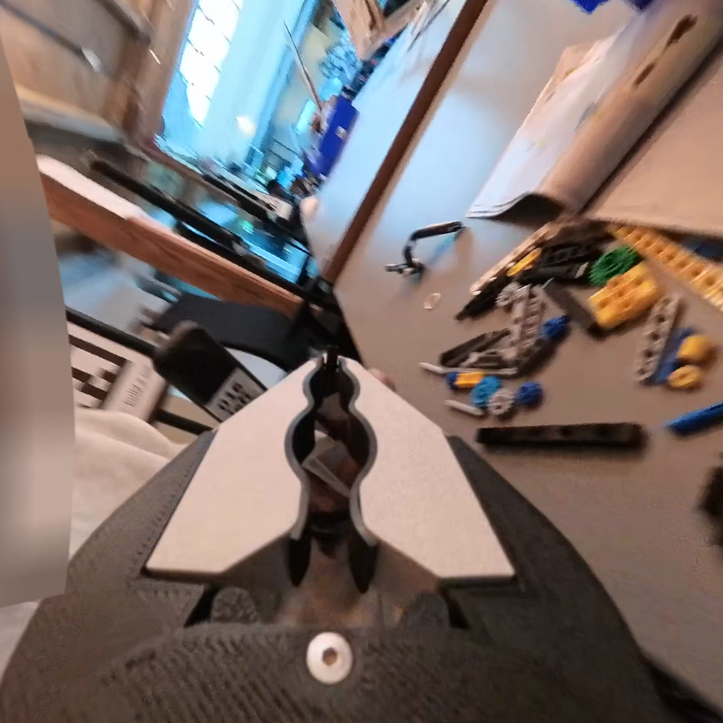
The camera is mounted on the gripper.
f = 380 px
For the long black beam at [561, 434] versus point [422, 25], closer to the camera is the long black beam at [561, 434].
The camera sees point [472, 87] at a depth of 55.9 centimeters.
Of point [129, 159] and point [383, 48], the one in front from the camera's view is point [383, 48].
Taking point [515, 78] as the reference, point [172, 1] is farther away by 429.3 centimeters.
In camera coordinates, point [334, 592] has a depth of 24.2 centimeters.
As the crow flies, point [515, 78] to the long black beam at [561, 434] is 42.0 centimeters.
